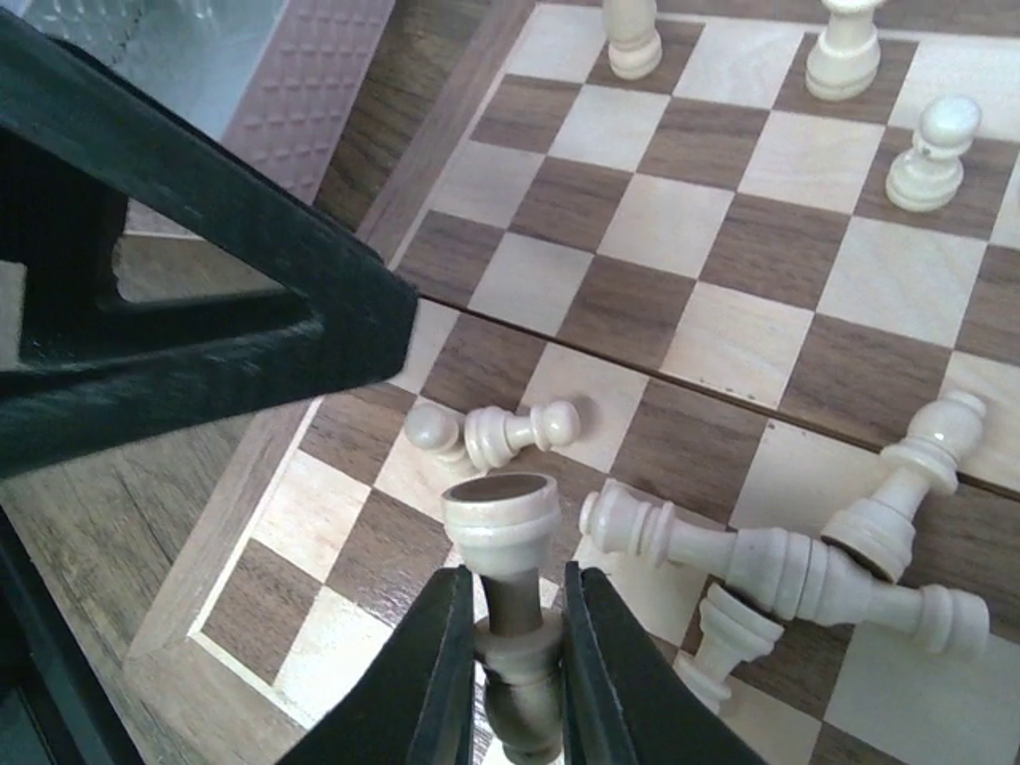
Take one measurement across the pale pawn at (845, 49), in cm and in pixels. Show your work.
Physical size ~ 1.6 cm
Opposite edges: (814, 48), (879, 52)
Size in pixels = sqrt((879 - 814)**2 + (52 - 48)**2) = 65 px
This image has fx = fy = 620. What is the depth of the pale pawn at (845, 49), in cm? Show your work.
Depth = focal length * physical size / size in pixels = 620 * 1.6 / 65 = 15.3 cm
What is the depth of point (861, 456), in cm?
14.1
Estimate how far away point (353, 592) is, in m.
0.170
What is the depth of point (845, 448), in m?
0.142
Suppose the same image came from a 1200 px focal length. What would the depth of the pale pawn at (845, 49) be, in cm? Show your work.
Depth = focal length * physical size / size in pixels = 1200 * 1.6 / 65 = 29.5 cm
